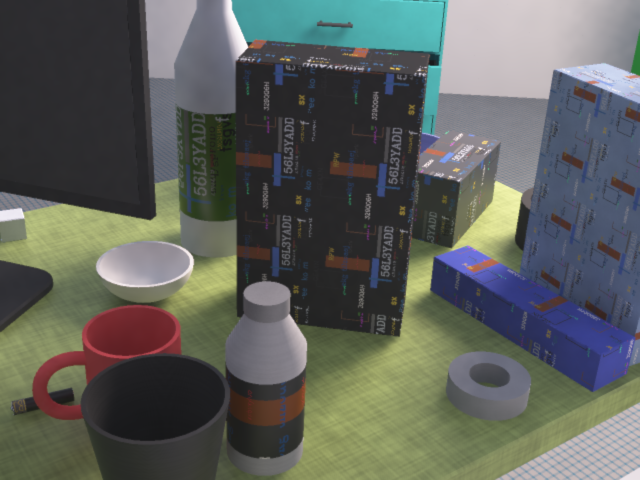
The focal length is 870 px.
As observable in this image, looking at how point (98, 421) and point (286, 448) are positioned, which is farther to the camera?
point (286, 448)

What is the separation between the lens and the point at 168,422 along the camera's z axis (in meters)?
0.576

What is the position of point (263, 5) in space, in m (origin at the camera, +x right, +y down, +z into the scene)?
(-0.160, -0.664, 2.451)

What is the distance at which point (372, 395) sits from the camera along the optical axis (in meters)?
0.676

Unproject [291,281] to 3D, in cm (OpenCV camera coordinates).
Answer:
(-2.4, 3.6, 74.2)

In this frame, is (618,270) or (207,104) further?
(207,104)

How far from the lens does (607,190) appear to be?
70.6 cm

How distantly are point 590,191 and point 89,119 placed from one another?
40.8cm

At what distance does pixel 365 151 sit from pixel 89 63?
0.713 ft

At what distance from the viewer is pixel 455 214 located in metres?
0.883

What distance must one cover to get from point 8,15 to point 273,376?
1.016ft

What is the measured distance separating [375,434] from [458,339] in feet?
0.497

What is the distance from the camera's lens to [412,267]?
862mm

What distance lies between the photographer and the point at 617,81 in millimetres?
711

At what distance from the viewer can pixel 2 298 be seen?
2.499 feet

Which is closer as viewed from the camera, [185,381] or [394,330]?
[185,381]

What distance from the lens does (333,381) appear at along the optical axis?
27.16 inches
